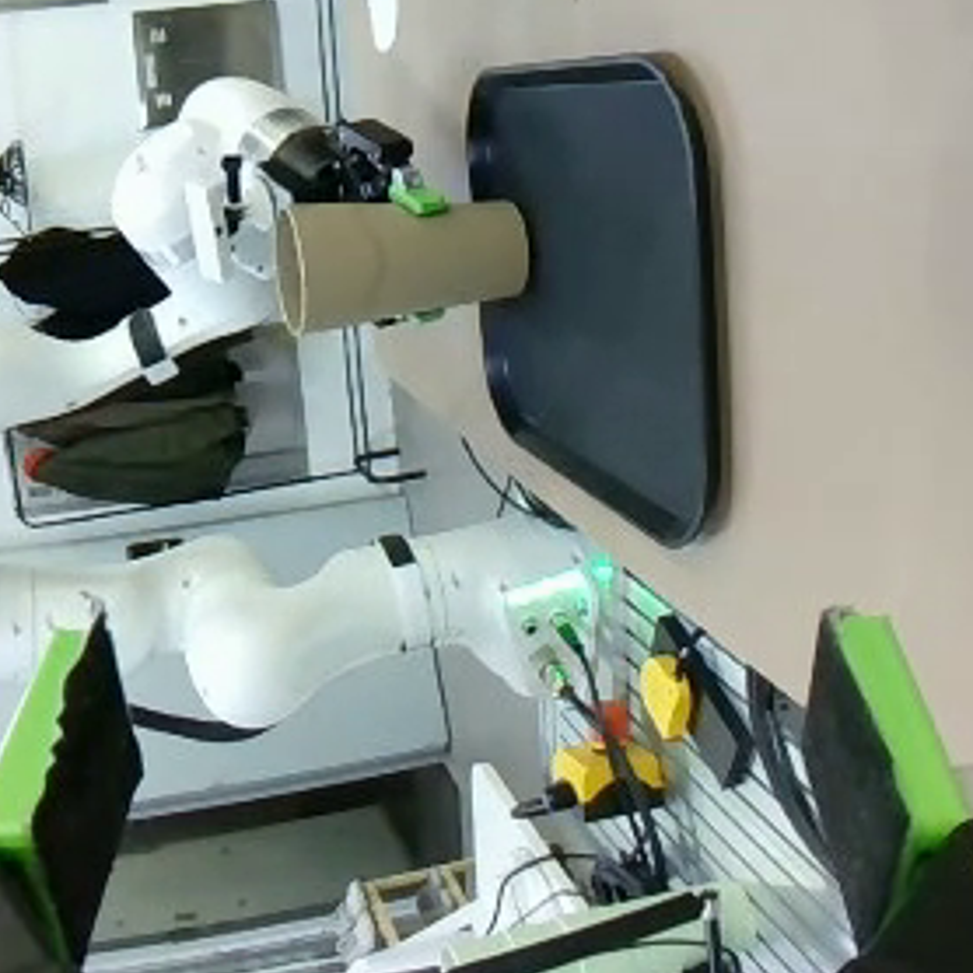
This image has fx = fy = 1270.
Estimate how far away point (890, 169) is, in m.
0.472
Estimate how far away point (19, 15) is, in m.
4.303
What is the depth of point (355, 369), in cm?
466.3
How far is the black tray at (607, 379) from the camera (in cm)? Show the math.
Actual size ≈ 26.4 cm
Opposite edges: (582, 64), (617, 514)
Apparent size = sqrt((617 - 582)^2 + (514 - 64)^2) = 451 px
Depth = focal length * actual size / apparent size = 1270 * 26.4 / 451 = 74.3 cm
